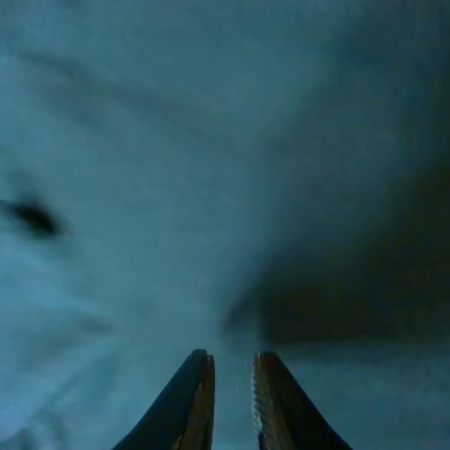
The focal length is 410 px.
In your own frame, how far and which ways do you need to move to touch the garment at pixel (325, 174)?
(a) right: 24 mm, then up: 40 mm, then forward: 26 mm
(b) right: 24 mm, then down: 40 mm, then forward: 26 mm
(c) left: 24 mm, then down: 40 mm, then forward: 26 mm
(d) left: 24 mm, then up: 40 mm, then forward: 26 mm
a
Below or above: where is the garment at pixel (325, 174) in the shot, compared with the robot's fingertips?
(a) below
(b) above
b
